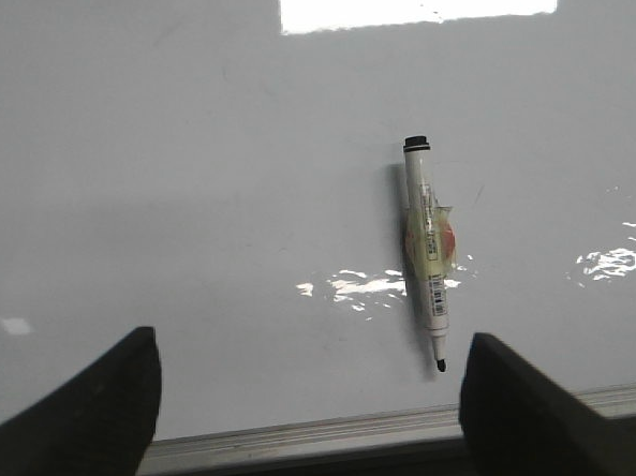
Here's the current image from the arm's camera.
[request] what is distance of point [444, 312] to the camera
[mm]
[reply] 309 millimeters
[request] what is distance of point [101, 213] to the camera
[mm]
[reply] 311 millimeters
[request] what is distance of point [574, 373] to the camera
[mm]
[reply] 338 millimeters
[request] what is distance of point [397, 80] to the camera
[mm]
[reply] 329 millimeters
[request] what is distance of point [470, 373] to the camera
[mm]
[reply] 110 millimeters
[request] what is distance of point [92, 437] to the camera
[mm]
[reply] 82 millimeters
